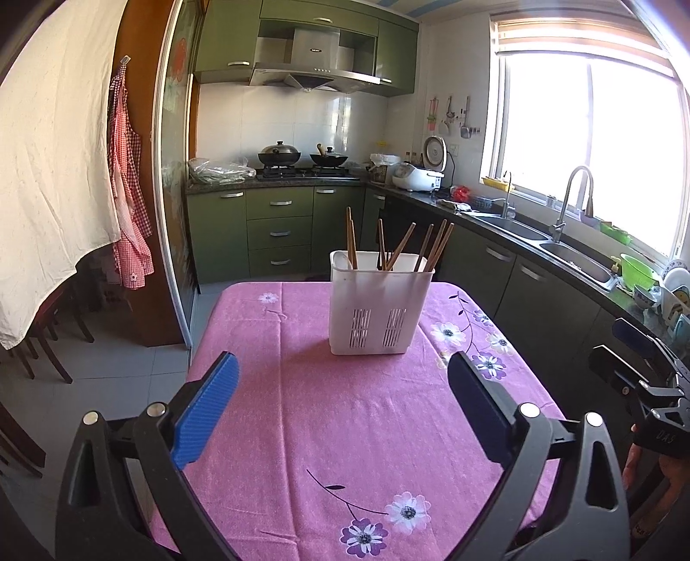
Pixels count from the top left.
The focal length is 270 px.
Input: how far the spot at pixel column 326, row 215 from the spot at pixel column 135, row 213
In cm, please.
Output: 130.3
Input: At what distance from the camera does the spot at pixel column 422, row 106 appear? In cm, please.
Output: 181.4
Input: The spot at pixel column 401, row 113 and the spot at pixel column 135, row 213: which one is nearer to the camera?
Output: spot at pixel column 135, row 213
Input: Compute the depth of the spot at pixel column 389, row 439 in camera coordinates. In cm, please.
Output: 28.9
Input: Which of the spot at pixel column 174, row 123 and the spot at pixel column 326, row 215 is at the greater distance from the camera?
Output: spot at pixel column 326, row 215
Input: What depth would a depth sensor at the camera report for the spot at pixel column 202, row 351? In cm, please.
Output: 39.2
